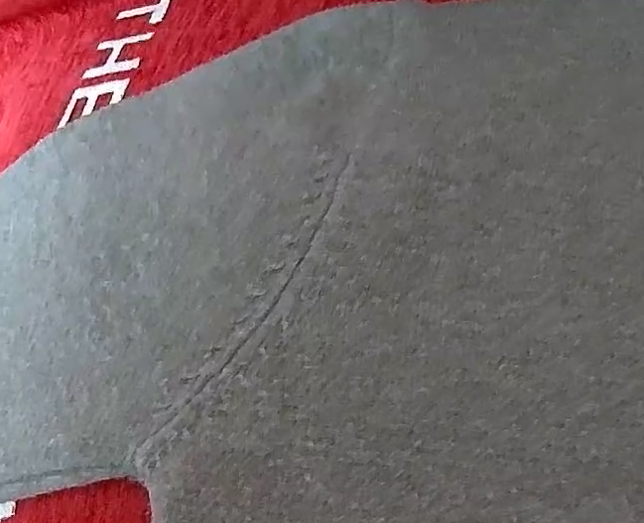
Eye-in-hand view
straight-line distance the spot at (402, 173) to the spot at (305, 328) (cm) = 5.4
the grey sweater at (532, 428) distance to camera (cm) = 14.2
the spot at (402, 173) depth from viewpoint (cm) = 17.9
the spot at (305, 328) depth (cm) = 16.6
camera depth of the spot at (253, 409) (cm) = 16.0
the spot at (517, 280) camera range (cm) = 15.9
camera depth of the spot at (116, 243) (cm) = 18.7
